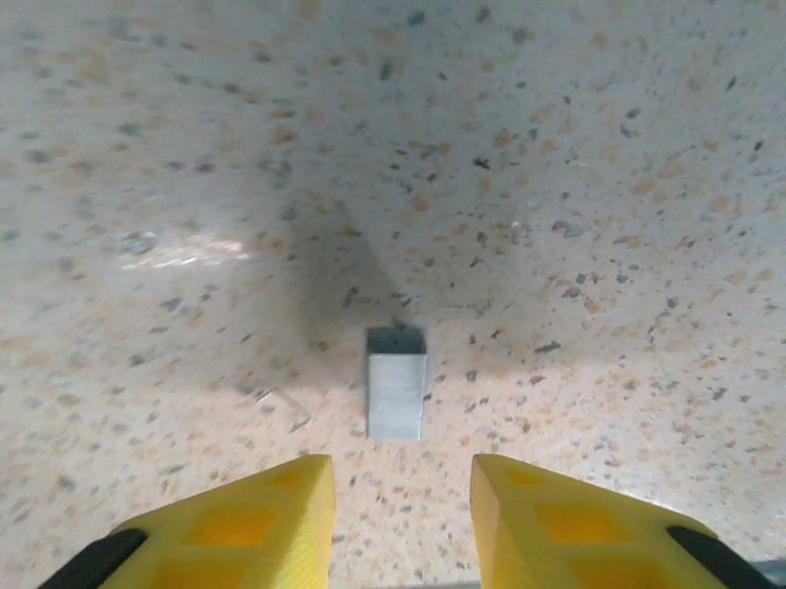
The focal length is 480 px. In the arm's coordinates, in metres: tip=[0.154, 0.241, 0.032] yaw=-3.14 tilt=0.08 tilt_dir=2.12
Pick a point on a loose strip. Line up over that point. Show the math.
Loose strip: pixel (397, 383)
Going straight down, the gripper lands at: (397, 408)
Gap right in the image: about 0.000 m
Gap up in the image: about 0.008 m
Image right, in the arm's axes = (cos(yaw), sin(yaw)) = (cos(-3.14), sin(-3.14)) = (-1.000, -0.002)
Image up, in the arm's axes = (-sin(yaw), cos(yaw)) = (0.002, -1.000)
Move = gap right * image right + gap up * image up = 0.000 * (-1.000, -0.002) + 0.008 * (0.002, -1.000) = (0.000, -0.008) m
Target = tip + move = (0.154, 0.241) + (0.000, -0.008) = (0.154, 0.233) m
Distance to move = sqrt(0.000^2 + (-0.008)^2) = 0.008 m
Already lined up (within 0.02 m)? 0.008 < 0.02, so yes
